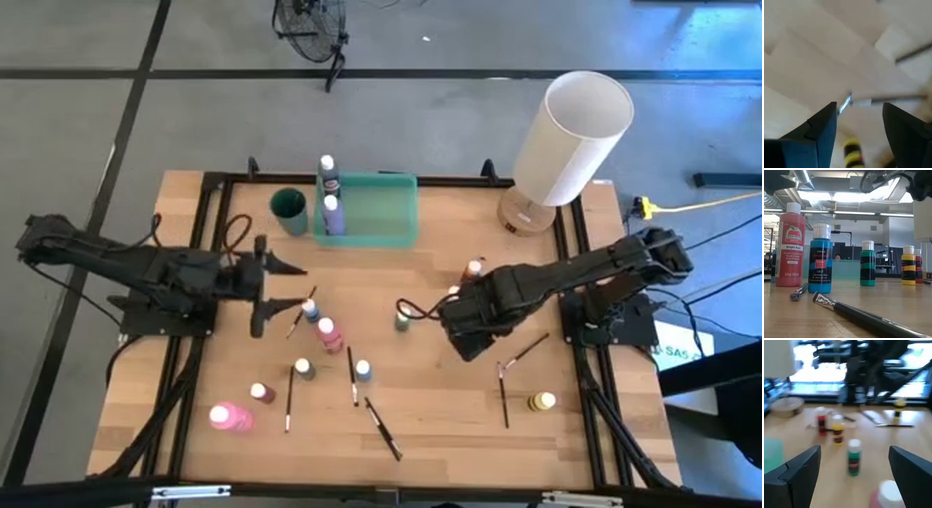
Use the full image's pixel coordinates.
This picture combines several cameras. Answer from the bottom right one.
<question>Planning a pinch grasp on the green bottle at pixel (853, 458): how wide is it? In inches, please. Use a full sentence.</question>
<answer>From the image, the width of the green bottle at pixel (853, 458) is estimated at 1.2 inches.</answer>
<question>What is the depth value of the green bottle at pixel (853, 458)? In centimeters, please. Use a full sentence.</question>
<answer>The estimated depth of the green bottle at pixel (853, 458) from the camera is 35.4 centimeters.</answer>
